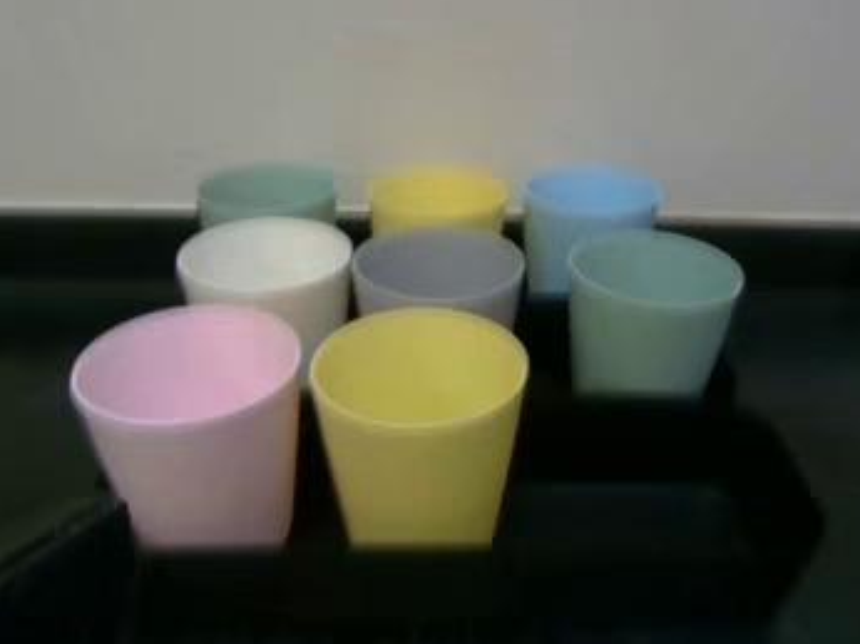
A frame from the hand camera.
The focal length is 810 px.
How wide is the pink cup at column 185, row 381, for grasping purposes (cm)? 6.4 cm
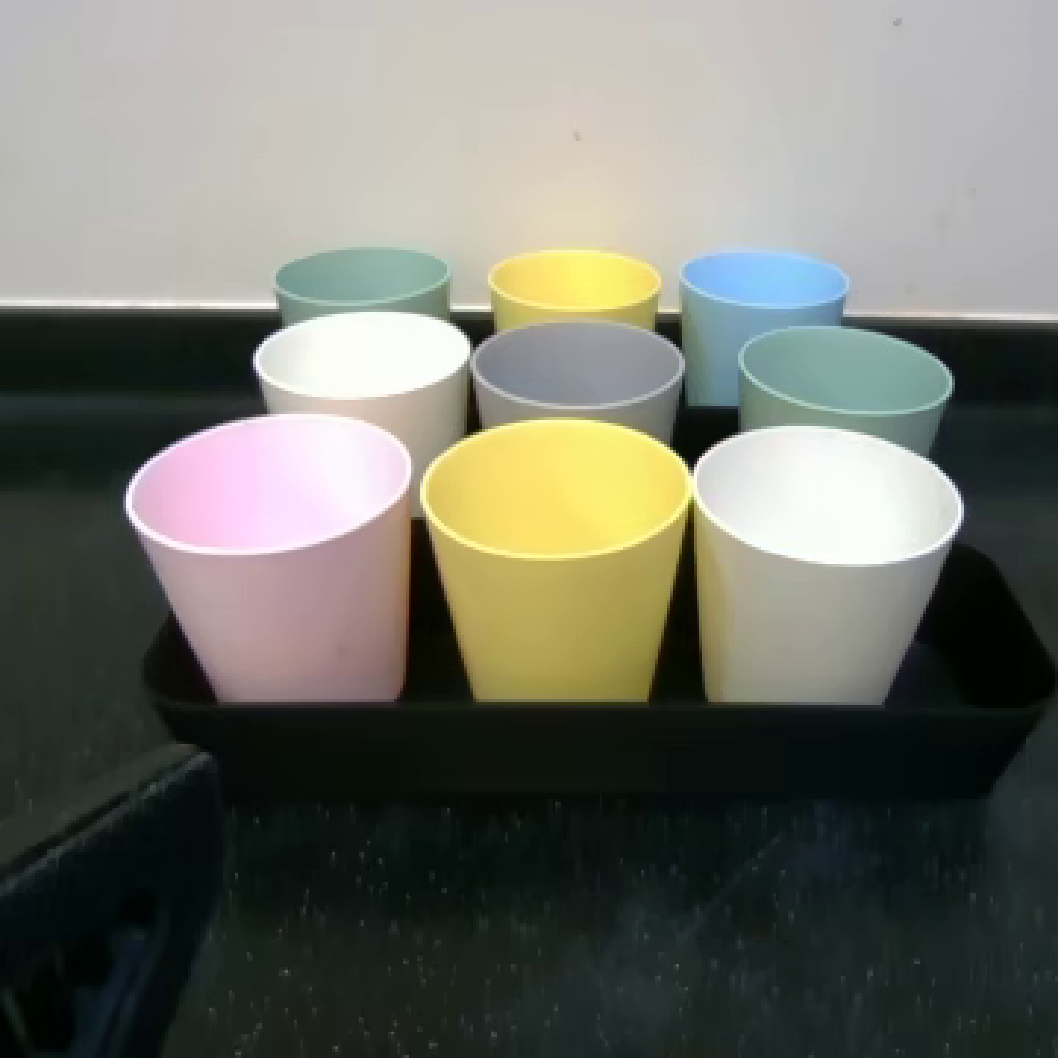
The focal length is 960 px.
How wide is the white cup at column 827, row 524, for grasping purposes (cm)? 6.3 cm
